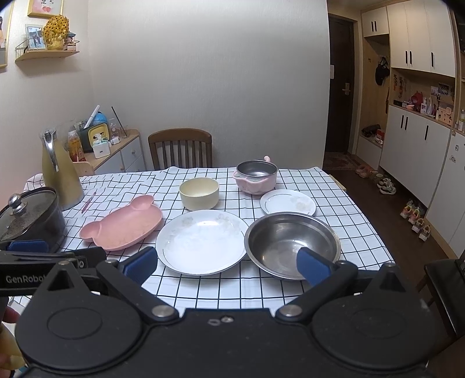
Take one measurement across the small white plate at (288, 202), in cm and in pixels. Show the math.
Physical size ≈ 15.6 cm
Opposite edges: (259, 201), (314, 203)
Size in the image = sqrt((314 - 259)^2 + (203 - 201)^2) = 55 px
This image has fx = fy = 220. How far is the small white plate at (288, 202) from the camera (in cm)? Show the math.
Distance from the camera = focal length * physical size / size in the image = 220 * 15.6 / 55 = 62.4 cm
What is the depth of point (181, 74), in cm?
116.9
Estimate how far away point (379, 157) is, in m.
2.203
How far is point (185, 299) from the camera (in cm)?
35.1
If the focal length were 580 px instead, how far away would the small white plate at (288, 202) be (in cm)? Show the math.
Distance from the camera = focal length * physical size / size in the image = 580 * 15.6 / 55 = 164.5 cm
